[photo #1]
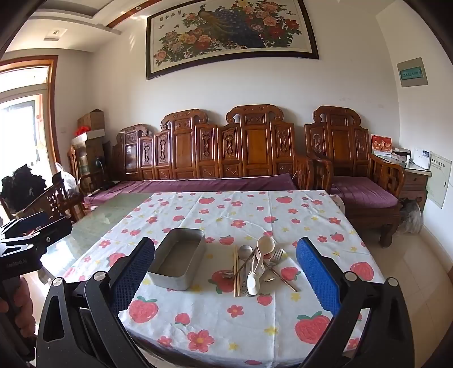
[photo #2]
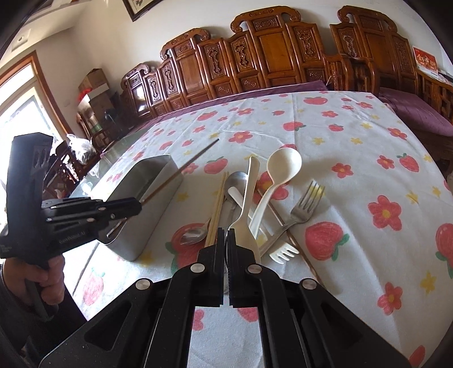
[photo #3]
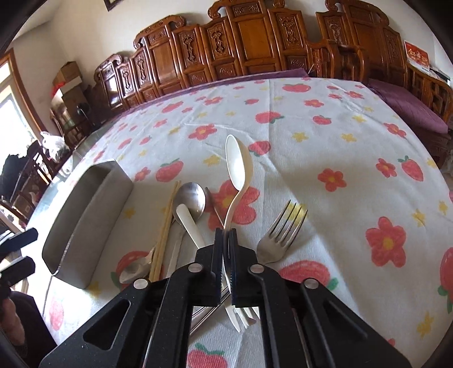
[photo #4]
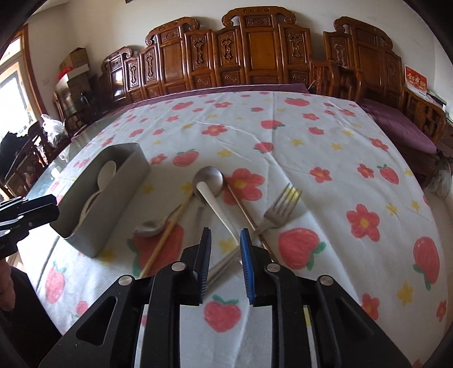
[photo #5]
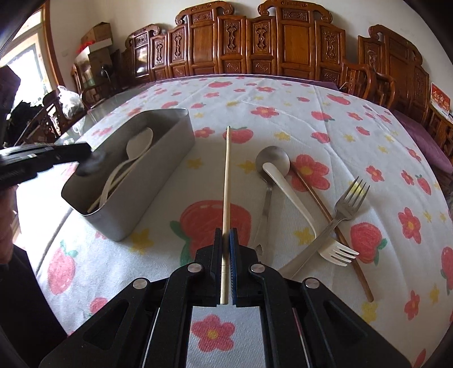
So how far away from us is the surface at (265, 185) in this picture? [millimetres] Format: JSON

{"answer_mm": 197}

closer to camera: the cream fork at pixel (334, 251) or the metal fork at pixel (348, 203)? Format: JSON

{"answer": "cream fork"}

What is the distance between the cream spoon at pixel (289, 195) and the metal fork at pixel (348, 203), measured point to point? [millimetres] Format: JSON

{"answer_mm": 76}

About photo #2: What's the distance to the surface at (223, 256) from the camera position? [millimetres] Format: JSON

{"answer_mm": 91}

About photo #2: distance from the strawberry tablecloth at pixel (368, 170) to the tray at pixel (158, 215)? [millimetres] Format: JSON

{"answer_mm": 352}

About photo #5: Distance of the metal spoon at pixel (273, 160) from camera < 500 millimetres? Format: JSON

{"answer": true}

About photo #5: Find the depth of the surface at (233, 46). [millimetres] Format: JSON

{"answer_mm": 938}

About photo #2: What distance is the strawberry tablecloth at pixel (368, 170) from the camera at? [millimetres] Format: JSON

{"answer_mm": 202}

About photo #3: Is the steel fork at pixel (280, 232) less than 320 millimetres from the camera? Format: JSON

{"answer": true}

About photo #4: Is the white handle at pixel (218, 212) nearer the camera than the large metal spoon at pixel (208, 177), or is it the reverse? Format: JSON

{"answer": "white handle"}

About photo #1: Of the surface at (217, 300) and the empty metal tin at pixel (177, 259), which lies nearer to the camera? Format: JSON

{"answer": "surface at (217, 300)"}

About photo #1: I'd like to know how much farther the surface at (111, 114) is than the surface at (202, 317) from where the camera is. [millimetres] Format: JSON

{"answer_mm": 1456}

